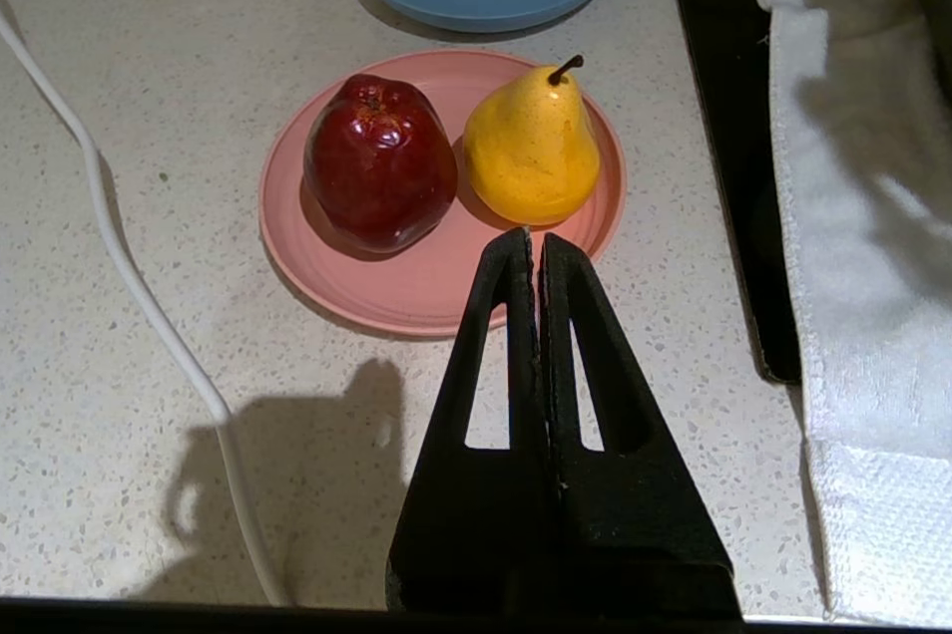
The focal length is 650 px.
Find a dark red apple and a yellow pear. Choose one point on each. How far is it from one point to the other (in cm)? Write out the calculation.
Dark red apple: pixel (379, 171), depth ≈ 28.3 cm
Yellow pear: pixel (530, 147), depth ≈ 29.6 cm
Gap across the image ≈ 6.9 cm
Depth gap = 29.6 − 28.3 = 1.3 cm
Distance = √(gap across the image² + depth gap²) = √(6.9² + 1.3²) = 7.0 cm
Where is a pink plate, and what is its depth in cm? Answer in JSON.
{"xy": [397, 293], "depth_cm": 32.7}
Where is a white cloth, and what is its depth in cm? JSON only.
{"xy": [947, 298], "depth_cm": 30.7}
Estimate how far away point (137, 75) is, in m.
0.432
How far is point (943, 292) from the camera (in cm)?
30.9
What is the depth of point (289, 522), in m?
0.277
